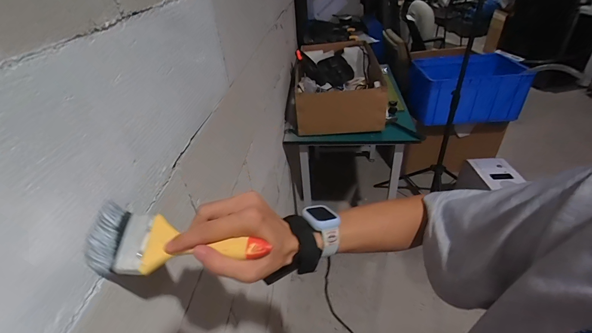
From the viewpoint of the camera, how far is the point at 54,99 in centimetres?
26.0

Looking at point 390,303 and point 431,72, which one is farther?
point 431,72

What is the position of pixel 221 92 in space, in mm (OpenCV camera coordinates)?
(-153, -152, 633)

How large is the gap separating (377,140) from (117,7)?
3.820 feet

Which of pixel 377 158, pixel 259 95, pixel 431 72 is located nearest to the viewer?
pixel 259 95

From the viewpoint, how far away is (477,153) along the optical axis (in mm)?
2198

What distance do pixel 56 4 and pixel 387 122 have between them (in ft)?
4.081

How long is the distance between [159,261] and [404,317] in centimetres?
146.8

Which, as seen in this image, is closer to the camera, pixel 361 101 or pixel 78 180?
pixel 78 180

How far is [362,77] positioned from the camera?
150.9 centimetres

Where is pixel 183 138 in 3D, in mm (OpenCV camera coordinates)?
(-176, -44, 481)

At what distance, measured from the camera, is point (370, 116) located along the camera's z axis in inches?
50.25

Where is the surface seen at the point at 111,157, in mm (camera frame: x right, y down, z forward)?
(-197, -9, 328)

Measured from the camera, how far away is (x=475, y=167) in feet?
5.287

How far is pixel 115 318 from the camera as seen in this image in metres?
0.429

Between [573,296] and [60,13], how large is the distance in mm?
463

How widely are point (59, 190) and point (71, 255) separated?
6.0 centimetres

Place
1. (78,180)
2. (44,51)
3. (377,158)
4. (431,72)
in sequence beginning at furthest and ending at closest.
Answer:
(377,158), (431,72), (78,180), (44,51)

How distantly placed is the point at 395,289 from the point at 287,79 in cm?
113.5

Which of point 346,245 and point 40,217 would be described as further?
point 346,245

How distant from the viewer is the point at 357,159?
93.91 inches

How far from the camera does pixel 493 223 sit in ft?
1.010

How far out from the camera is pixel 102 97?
313 mm
